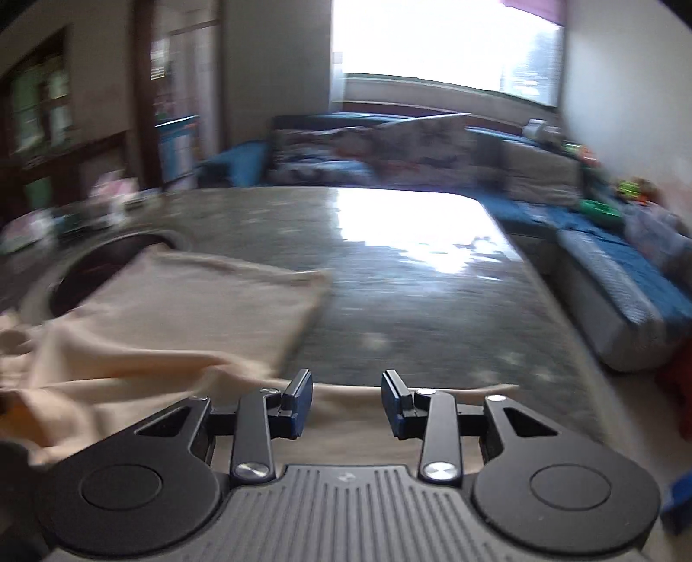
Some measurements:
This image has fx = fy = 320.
Prompt: Would you say the spot at pixel (x=316, y=71) is behind the spot at pixel (x=148, y=186), depth-wise, from the camera's view? Answer yes or no.
Response: no

Prompt: Report the depth value at the spot at pixel (x=470, y=73). Tell me briefly.
Response: Estimated at 2.17 metres.

Prompt: the camera and the spot at pixel (x=378, y=90) more than 5 metres apart? Answer yes or no.
Response: no

Prompt: Is it the spot at pixel (x=315, y=403) or the spot at pixel (x=469, y=45) that's closer to the camera? Tell me briefly.
Response: Closer: the spot at pixel (x=315, y=403)

